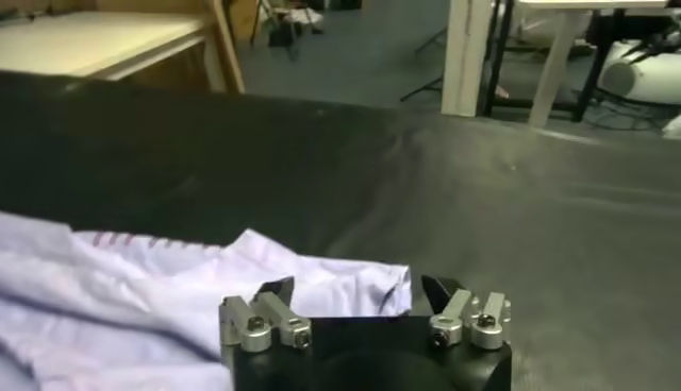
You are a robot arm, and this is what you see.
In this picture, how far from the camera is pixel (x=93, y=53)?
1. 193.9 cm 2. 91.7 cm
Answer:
2
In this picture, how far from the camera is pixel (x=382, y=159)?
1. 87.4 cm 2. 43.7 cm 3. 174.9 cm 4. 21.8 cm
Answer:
2
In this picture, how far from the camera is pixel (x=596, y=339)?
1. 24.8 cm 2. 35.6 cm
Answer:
1
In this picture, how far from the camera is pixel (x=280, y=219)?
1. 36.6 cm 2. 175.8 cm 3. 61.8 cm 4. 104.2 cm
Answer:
1
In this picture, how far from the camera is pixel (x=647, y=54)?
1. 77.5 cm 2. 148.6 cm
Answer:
2
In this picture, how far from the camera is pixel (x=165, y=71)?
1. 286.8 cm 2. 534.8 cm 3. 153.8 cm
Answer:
3
